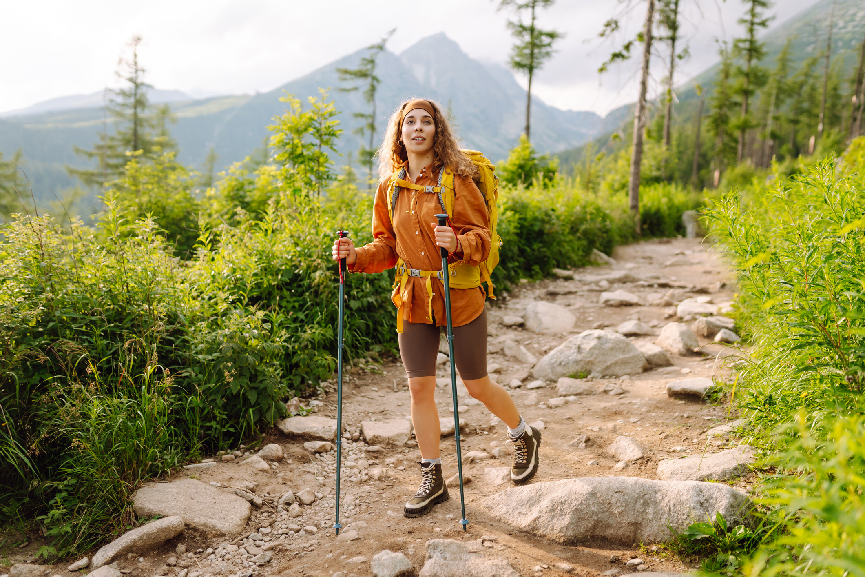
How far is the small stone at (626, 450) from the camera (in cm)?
371.3
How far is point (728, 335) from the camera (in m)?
5.598
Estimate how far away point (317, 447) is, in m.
4.246
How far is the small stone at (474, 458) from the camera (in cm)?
401.6
